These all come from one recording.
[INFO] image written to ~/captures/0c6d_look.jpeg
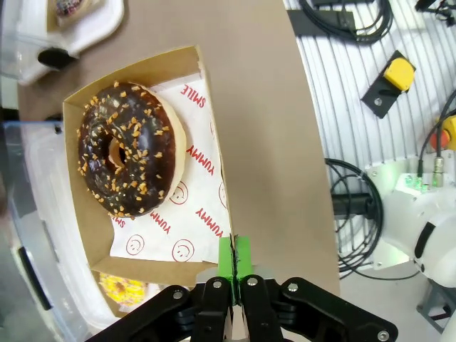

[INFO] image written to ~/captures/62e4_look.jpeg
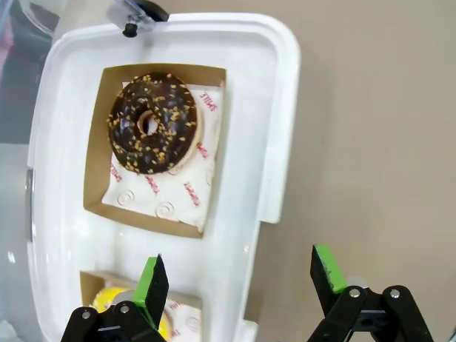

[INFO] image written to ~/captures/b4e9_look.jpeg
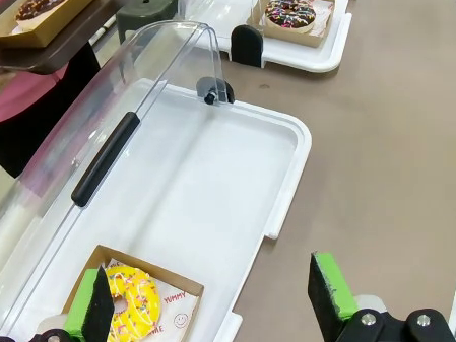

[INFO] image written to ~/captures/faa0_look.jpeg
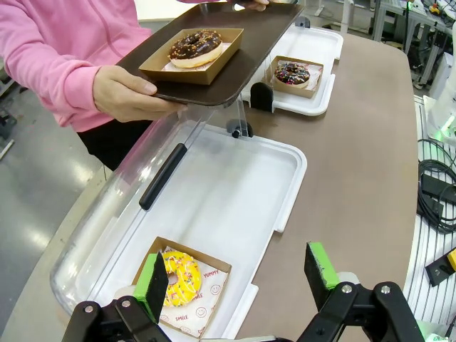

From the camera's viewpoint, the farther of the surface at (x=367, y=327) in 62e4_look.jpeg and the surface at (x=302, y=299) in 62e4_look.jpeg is the surface at (x=302, y=299) in 62e4_look.jpeg.
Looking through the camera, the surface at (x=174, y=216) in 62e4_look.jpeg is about 249 mm away.
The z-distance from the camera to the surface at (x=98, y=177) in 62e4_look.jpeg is 252 mm.
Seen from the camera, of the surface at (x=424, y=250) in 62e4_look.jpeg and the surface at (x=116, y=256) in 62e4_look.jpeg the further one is the surface at (x=116, y=256) in 62e4_look.jpeg.
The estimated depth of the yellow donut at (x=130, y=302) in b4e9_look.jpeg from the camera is 385 mm.
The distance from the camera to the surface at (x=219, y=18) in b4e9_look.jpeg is 674 mm.
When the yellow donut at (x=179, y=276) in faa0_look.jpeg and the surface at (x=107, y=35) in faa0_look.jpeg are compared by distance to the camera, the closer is the yellow donut at (x=179, y=276) in faa0_look.jpeg.
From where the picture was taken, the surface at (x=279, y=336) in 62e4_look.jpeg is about 234 mm away.
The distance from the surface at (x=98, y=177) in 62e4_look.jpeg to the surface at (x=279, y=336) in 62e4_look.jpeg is 248 mm.
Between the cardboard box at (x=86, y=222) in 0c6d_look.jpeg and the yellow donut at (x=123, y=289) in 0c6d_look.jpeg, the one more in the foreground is the cardboard box.
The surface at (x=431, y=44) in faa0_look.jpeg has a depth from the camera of 1569 mm.
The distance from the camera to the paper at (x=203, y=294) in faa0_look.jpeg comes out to 391 mm.
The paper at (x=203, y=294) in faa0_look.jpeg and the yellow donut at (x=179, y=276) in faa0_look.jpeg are 51 mm apart.
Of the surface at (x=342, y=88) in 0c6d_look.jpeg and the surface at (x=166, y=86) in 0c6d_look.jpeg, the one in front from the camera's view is the surface at (x=166, y=86) in 0c6d_look.jpeg.
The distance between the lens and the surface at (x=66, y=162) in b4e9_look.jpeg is 299 mm.
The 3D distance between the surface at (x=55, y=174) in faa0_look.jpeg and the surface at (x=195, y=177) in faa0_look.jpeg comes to 1923 mm.
